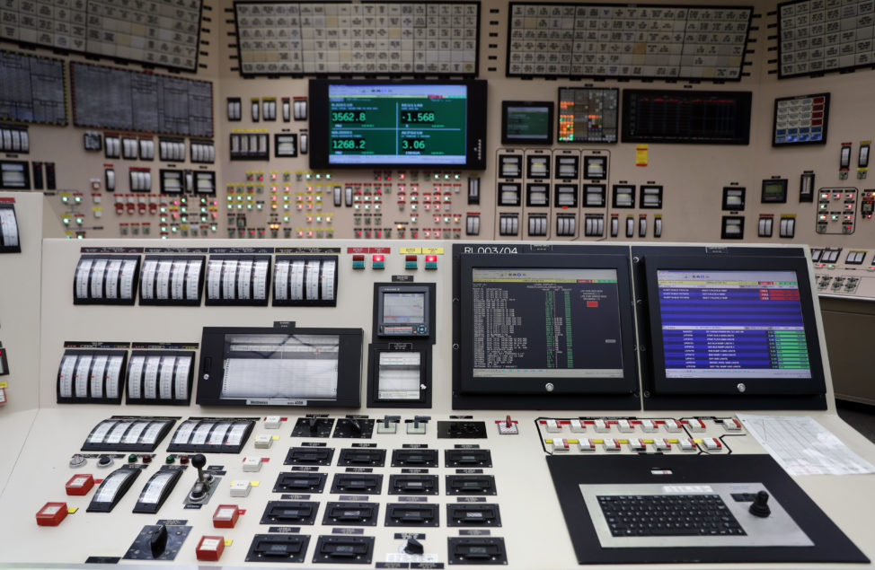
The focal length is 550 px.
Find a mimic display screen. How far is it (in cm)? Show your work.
Position in the image: (545, 323)
Opposite edges: (472, 320), (619, 328)
Apparent size = √((619 - 472)² + (328 - 320)²) = 147 px
Actual size ≈ 37.9 cm
Distance = focal length · actual size / apparent size = 550 · 37.9 / 147 = 141.8 cm
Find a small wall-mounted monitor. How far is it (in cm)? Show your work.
Position in the image: (397, 124)
Opposite edges: (311, 124), (485, 124)
Apparent size = 485 - 311 = 174 px
Actual size ≈ 104.6 cm
Distance = focal length · actual size / apparent size = 550 · 104.6 / 174 = 330.6 cm
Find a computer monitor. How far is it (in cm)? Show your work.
Position in the image: (732, 325)
Opposite edges: (646, 305), (818, 343)
Apparent size = √((818 - 646)² + (343 - 305)²) = 176 px
Actual size ≈ 45.7 cm
Distance = focal length · actual size / apparent size = 550 · 45.7 / 176 = 142.8 cm
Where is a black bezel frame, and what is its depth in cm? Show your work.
Position in the image: (729, 382)
Opposite edges: (641, 282), (823, 370)
Apparent size = √((823 - 641)² + (370 - 282)²) = 202 px
Actual size ≈ 52.2 cm
Distance = focal length · actual size / apparent size = 550 · 52.2 / 202 = 142.1 cm
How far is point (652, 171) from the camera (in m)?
3.357
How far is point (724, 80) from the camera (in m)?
3.292
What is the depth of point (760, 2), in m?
3.212
